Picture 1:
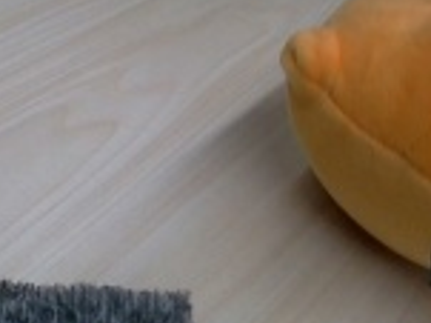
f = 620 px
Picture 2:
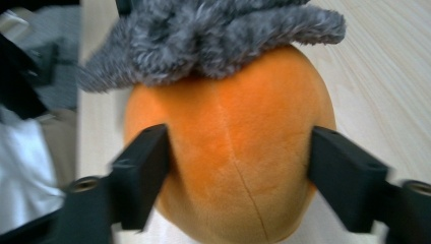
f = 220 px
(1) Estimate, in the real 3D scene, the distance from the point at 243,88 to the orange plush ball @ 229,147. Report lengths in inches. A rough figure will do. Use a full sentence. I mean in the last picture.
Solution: Taking depth into account, the point at 243,88 and the orange plush ball @ 229,147 are 1 in apart.
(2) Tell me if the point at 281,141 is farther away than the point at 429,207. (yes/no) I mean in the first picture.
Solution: Yes.
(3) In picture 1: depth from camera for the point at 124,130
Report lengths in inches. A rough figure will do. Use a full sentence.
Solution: The z-distance from the camera to the point at 124,130 is 10 in.
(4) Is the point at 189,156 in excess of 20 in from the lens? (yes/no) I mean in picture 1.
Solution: No.
